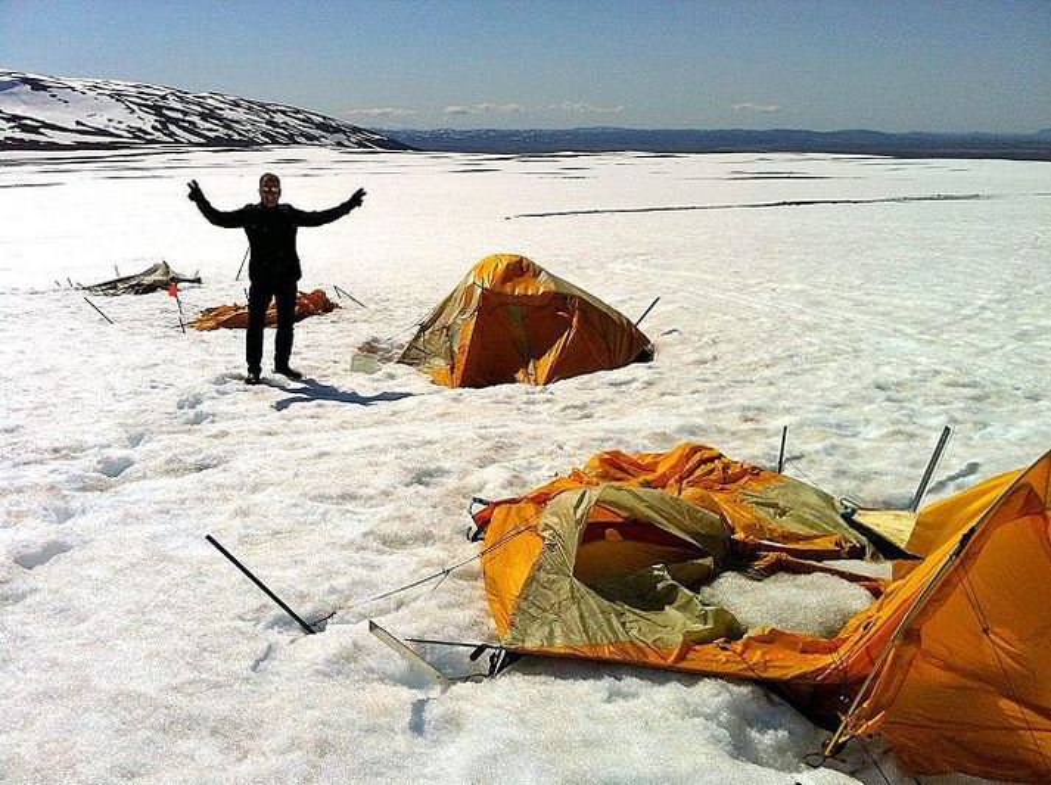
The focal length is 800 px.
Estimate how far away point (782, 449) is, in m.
5.723
